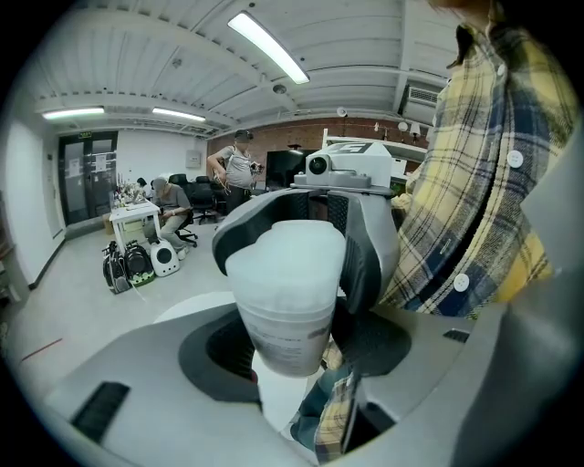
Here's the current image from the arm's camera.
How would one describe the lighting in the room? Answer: The room is brightly lit by fluorescent-style ceiling lights.
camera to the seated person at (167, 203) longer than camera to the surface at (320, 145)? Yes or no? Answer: No
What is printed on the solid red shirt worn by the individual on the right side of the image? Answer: The shirt is plaid, not solid red.
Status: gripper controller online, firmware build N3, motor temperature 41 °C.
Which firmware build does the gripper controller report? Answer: The gripper controller reports firmware build N3.
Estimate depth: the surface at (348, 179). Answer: 0.4 feet
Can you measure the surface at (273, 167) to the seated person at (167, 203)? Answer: 6.3 feet
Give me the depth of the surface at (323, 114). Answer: 7.1 feet
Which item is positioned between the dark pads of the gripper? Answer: A translucent, whitish cup.
